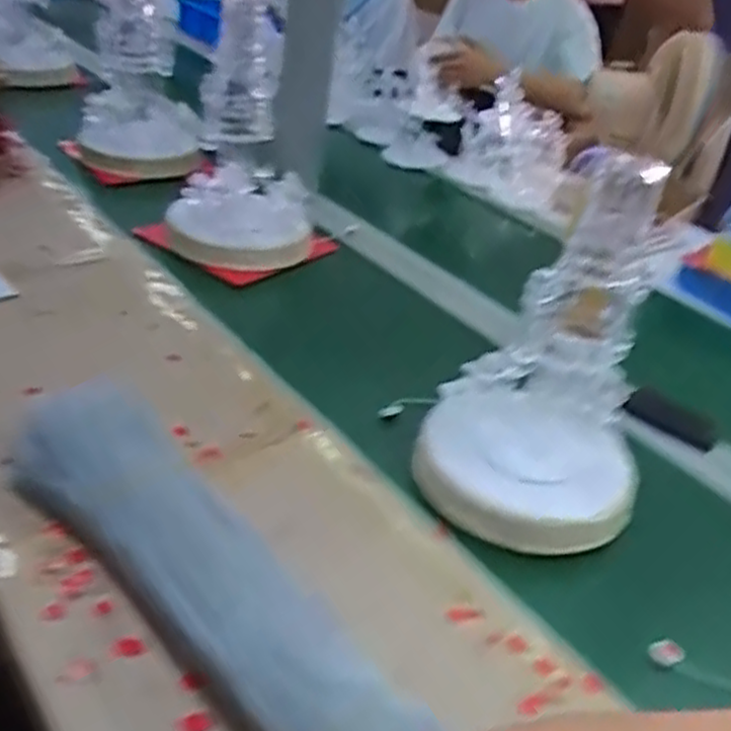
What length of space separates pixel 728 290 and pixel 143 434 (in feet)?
3.07

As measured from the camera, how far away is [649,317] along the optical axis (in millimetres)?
1211

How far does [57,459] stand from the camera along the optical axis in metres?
0.67

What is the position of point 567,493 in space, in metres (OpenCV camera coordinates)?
(0.200, 0.127, 0.736)

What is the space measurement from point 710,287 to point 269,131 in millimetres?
728

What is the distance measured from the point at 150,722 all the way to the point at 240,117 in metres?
0.88

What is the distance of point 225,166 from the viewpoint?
3.419 feet

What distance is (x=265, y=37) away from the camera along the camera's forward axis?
0.98 m

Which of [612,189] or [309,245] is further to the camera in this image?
[309,245]

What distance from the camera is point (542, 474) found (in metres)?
0.74

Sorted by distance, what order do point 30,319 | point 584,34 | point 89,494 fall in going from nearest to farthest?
point 89,494 → point 30,319 → point 584,34

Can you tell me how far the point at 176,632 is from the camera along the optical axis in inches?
21.29

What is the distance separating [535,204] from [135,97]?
2.586 ft

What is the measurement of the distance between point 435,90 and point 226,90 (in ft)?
2.15

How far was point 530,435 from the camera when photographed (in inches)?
28.76

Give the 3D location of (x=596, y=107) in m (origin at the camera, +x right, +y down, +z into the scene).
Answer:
(0.435, -0.484, 1.396)

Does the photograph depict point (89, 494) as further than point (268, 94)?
No

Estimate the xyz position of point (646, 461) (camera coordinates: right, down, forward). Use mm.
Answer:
(273, 93, 721)

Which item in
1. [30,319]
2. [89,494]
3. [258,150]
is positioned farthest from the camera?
[258,150]

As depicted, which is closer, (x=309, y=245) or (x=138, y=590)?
(x=138, y=590)

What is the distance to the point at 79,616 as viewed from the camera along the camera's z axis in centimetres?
55.8

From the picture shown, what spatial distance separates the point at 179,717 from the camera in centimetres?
50.0

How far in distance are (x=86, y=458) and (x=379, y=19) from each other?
5.960ft
